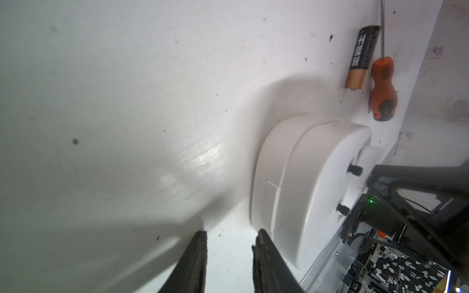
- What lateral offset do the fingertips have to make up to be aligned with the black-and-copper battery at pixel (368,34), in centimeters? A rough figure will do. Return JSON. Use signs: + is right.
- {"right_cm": 12}
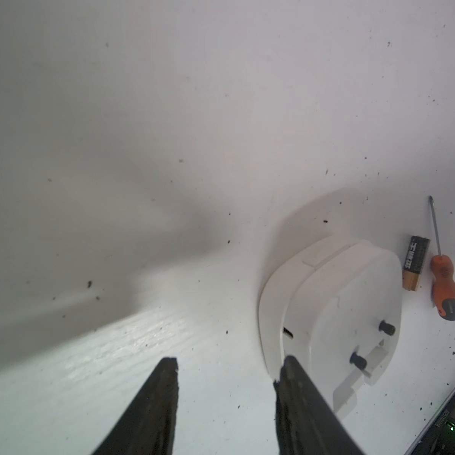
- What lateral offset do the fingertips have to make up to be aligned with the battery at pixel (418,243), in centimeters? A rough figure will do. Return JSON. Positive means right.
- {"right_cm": 18}
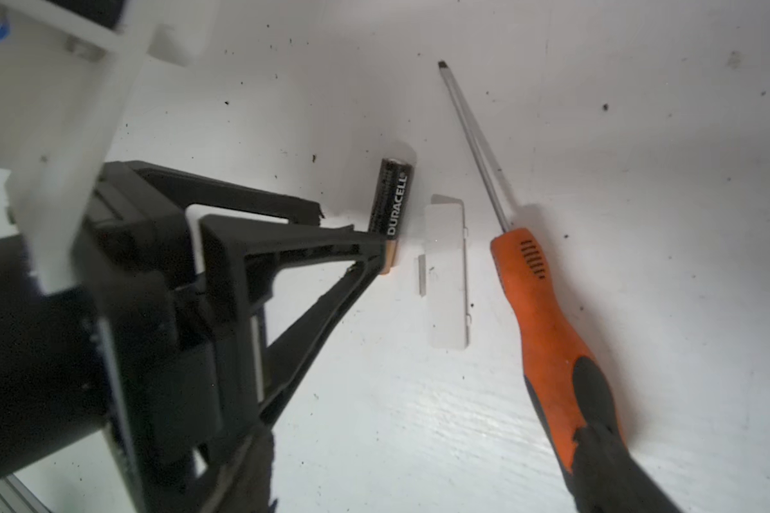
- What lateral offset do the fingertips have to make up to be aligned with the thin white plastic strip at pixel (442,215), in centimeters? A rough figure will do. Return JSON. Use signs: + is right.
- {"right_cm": 1}
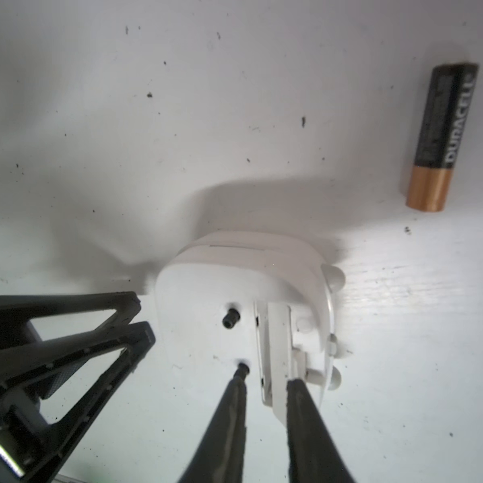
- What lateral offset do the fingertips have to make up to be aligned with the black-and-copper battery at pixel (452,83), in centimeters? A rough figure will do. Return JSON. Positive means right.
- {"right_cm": 6}
